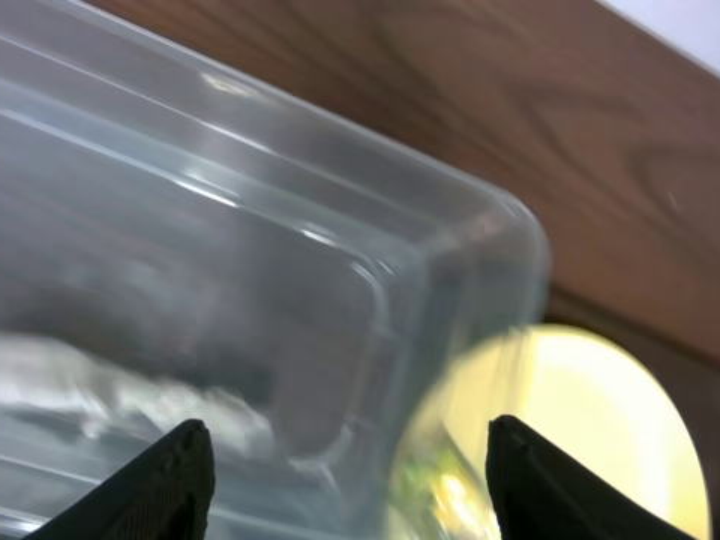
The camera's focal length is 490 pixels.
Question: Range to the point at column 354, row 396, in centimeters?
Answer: 24.1

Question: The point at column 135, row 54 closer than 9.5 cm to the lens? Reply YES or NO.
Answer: NO

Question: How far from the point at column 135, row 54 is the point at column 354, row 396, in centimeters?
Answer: 20.1

